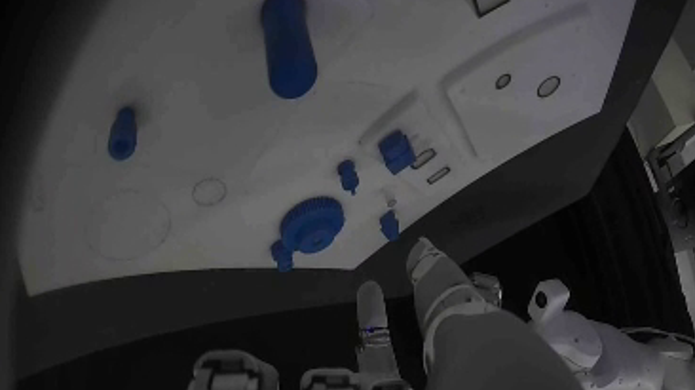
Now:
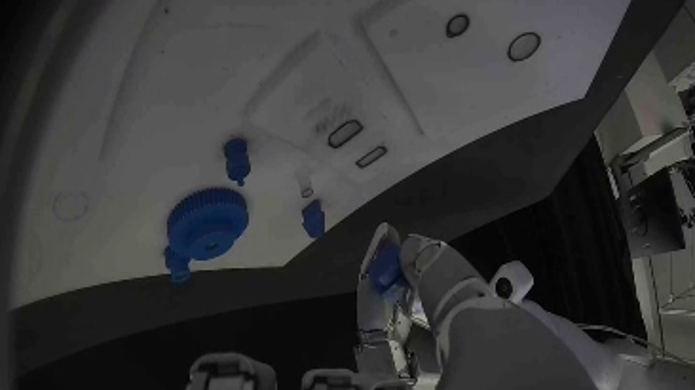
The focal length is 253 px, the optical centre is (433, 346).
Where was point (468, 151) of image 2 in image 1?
[511, 164]
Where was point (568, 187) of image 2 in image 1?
[607, 186]
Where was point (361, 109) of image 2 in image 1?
[437, 141]
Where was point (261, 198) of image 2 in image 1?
[354, 206]
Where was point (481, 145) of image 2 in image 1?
[521, 159]
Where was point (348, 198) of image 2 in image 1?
[417, 208]
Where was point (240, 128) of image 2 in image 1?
[352, 153]
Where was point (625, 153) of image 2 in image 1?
[661, 144]
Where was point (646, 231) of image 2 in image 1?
[687, 222]
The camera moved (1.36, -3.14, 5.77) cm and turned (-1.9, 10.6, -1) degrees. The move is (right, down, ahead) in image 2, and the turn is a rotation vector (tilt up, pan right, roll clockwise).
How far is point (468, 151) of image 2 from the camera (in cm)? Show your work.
Same point in image 1: (511, 164)
Lens distortion: too large to triangulate
Depth by eye ≈ 23.6 cm
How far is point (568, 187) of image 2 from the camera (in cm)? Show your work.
Same point in image 1: (607, 186)
Lens distortion: too large to triangulate
Depth by eye ≈ 107.7 cm
